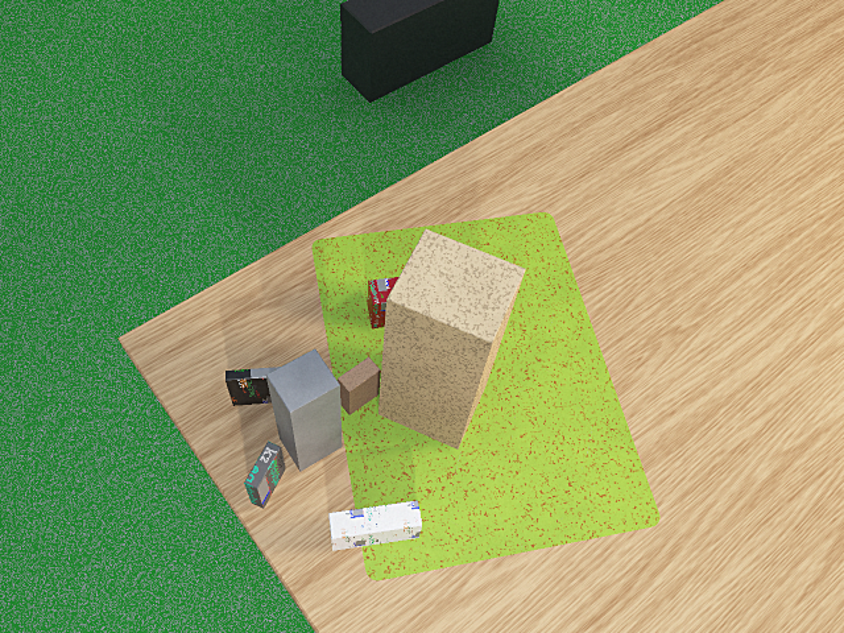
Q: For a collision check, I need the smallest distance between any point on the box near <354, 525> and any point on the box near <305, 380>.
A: 66 mm
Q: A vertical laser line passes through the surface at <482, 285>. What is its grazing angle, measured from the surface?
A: 90°
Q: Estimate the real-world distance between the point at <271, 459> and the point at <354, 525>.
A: 103 mm
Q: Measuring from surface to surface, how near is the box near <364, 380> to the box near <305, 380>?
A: 24 mm
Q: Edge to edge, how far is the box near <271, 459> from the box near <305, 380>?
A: 11 mm
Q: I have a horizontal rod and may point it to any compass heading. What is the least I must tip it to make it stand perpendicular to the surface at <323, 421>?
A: 0°
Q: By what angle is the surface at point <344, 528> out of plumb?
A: 90°
